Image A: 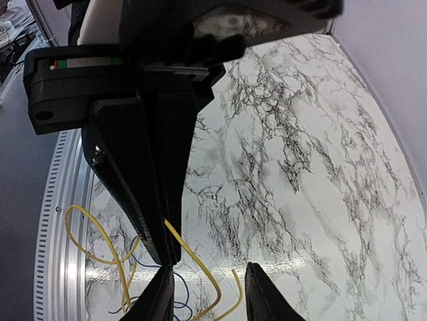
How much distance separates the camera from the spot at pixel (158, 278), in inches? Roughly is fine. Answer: Approx. 3 inches.
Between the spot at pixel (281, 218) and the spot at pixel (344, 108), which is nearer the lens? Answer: The spot at pixel (281, 218).
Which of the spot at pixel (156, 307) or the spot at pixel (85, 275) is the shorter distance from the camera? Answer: The spot at pixel (156, 307).
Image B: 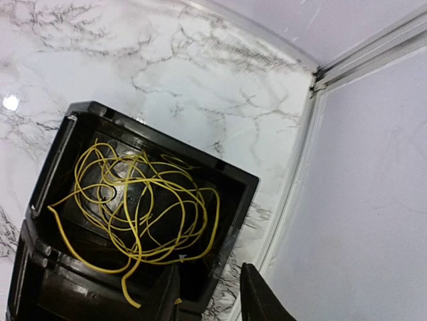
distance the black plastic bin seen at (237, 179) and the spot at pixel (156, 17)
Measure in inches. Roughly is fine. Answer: Approx. 9 inches.
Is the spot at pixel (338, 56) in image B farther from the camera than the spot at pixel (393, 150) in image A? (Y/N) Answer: N.
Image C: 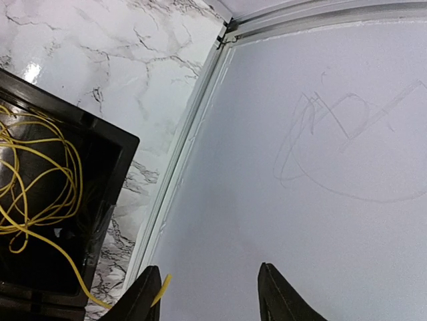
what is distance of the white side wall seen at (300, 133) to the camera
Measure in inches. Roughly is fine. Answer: Approx. 8 inches.
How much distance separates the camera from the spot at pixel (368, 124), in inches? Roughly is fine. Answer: Approx. 6 inches.
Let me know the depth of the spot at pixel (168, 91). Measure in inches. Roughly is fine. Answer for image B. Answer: Approx. 10 inches.
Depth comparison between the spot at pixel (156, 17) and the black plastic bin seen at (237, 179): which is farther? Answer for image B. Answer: The spot at pixel (156, 17).
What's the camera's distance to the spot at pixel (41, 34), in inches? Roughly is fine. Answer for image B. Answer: Approx. 8 inches.
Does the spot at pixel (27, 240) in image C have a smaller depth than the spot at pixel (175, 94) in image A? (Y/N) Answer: N.
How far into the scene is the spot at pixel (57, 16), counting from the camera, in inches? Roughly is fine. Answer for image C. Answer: Approx. 6 inches.
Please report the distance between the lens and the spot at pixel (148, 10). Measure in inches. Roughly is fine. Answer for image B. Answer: Approx. 10 inches.
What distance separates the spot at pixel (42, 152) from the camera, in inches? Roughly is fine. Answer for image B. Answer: Approx. 8 inches.
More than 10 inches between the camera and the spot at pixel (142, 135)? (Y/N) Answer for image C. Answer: N.
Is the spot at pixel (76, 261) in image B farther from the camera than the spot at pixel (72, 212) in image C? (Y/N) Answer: N.
